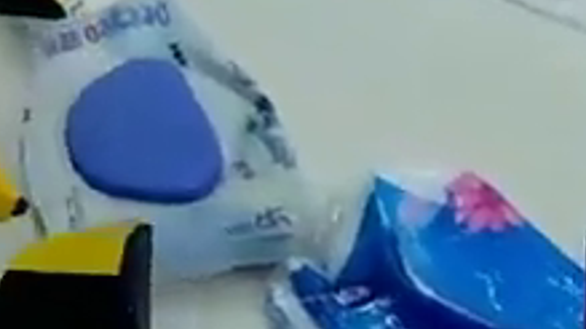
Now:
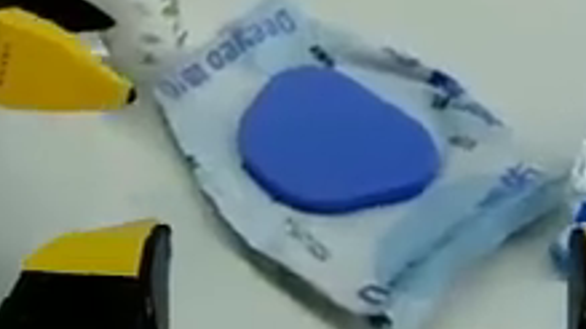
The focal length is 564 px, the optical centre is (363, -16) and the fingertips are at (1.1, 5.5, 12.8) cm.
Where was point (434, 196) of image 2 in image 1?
[197, 210]
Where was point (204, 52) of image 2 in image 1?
[84, 23]
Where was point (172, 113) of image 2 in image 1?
[39, 69]
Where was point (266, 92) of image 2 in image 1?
[113, 73]
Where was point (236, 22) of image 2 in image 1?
[120, 3]
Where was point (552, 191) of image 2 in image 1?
[288, 244]
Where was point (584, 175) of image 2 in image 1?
[319, 241]
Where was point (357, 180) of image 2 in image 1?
[141, 174]
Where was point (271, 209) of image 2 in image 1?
[66, 175]
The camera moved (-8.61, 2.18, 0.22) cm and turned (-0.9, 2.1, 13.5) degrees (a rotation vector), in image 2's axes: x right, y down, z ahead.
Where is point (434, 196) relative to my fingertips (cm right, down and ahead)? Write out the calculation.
Match in image 1: (197, 210)
Lens distortion: too large to triangulate
Depth by eye ~ 21.9 cm
Right of the camera ~ 2.9 cm
Down from the camera ~ 8.7 cm
From the fingertips = (right, down, depth) - fingertips = (2.9, 8.7, 21.9) - (1.1, 5.5, 12.8) = (1.8, 3.2, 9.1) cm
Between the fingers? no
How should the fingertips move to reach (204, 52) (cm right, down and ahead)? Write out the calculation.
Match in image 1: (84, 23)
Lens distortion: too large to triangulate
Depth by eye ~ 31.9 cm
Right of the camera ~ -9.3 cm
Down from the camera ~ 3.9 cm
From the fingertips = (right, down, depth) - fingertips = (-9.3, 3.9, 31.9) - (1.1, 5.5, 12.8) = (-10.4, -1.6, 19.1) cm
Between the fingers? no
